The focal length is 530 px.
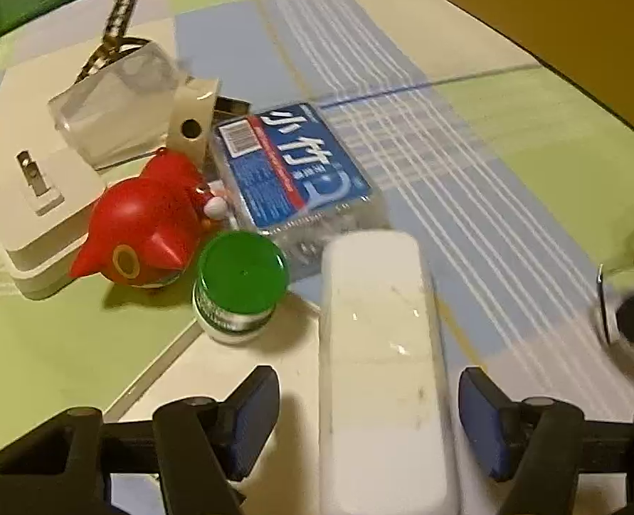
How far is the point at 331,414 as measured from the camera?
0.14 m

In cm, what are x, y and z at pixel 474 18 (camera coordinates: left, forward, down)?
(-11.9, 37.2, -18.7)

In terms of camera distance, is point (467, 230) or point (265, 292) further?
point (467, 230)

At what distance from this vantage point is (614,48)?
0.858 feet

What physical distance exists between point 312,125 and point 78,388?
5.94 inches

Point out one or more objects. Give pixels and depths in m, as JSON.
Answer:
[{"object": "green-capped jar", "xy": [241, 287], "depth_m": 0.174}, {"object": "red bird toy", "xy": [151, 223], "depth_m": 0.192}, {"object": "blue pack", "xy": [293, 173], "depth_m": 0.215}, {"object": "white plug adapter", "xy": [44, 216], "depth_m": 0.213}, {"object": "white oblong block", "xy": [382, 365], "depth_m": 0.153}, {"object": "checked tablecloth", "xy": [457, 138], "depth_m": 0.275}]

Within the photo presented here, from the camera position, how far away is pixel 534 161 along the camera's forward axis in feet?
0.85

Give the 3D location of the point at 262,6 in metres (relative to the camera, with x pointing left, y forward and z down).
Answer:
(0.048, 0.392, -0.200)

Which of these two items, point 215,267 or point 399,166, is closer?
point 215,267

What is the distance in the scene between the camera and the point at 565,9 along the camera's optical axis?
28.4cm

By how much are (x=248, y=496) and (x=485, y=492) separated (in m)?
0.08

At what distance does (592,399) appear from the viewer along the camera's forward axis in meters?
0.17

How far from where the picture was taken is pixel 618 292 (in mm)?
203

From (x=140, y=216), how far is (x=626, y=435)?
171 millimetres

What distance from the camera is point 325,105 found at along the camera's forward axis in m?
0.30

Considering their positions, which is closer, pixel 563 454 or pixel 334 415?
pixel 563 454

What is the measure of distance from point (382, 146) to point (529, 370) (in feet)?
0.46

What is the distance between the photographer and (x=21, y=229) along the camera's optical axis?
0.21 m
